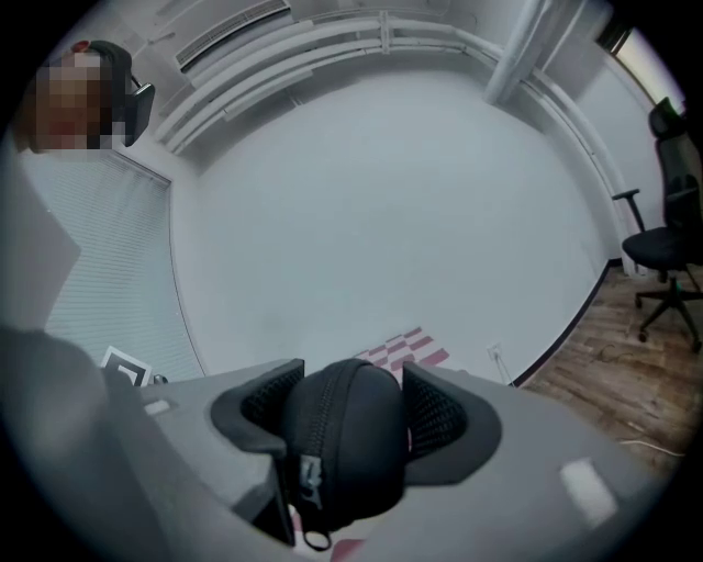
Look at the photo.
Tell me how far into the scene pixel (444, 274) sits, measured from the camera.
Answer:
Estimated at 77.1 cm.
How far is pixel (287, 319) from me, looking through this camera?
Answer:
It's roughly 85.0 cm from the lens.
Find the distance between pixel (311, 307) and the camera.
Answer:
It's about 83.8 cm away.
